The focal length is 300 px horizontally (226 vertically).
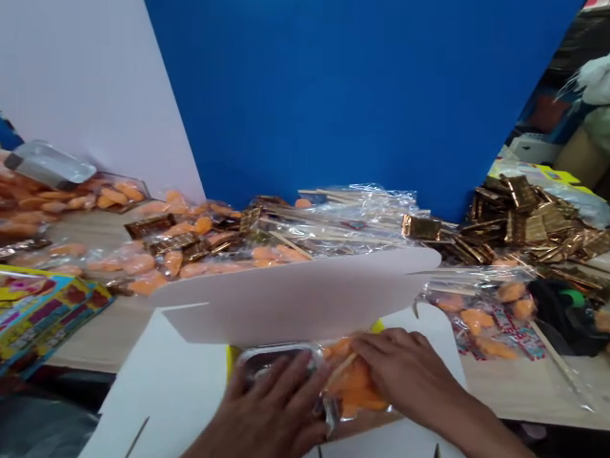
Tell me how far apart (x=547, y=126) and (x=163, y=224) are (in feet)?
6.431

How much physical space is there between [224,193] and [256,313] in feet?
1.429

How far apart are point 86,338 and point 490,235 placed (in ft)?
2.375

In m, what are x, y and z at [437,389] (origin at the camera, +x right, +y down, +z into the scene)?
(0.127, 0.203, 0.267)

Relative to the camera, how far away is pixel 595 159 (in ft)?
3.663

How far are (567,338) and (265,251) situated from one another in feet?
1.744

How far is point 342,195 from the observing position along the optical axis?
644 millimetres

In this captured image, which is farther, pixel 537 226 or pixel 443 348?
pixel 537 226

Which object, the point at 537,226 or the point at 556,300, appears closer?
the point at 556,300

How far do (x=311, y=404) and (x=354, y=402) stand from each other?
0.234 feet

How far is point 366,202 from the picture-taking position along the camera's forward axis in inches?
24.32

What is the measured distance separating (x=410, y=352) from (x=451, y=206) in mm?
468

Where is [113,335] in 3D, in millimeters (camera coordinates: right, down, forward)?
(-278, 209, 475)

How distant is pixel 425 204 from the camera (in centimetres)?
64.8

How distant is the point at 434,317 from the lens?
1.470ft

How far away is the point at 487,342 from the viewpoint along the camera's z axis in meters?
0.412

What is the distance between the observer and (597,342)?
0.403 m

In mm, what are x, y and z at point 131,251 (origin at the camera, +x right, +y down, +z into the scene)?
(-309, 53, 586)

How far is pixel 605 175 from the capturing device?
3.572ft

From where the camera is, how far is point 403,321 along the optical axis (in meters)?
0.444
